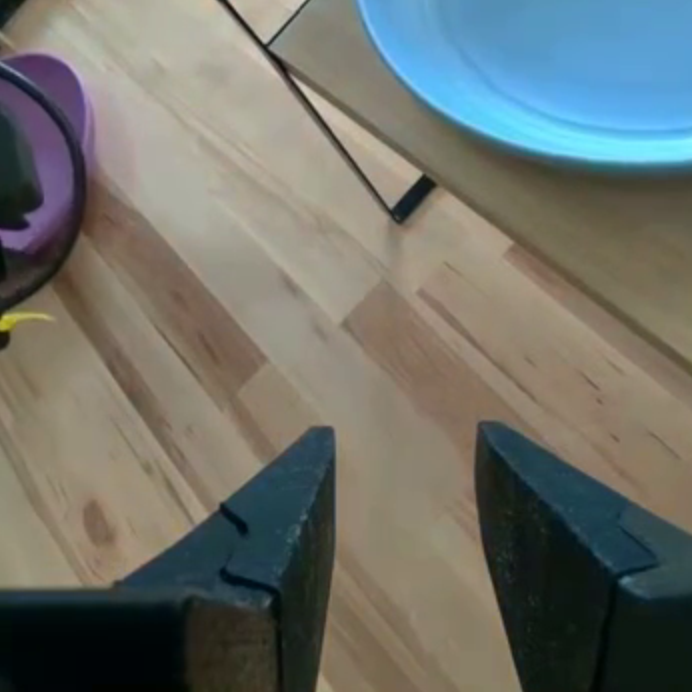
In the wrist camera image, the vertical offset of the blue plate at (615, 73) from the gripper's pointing line is 63mm up.
Moving straight along its axis, the tool tip reaches the level of the blue plate at (615, 73) after 112mm.
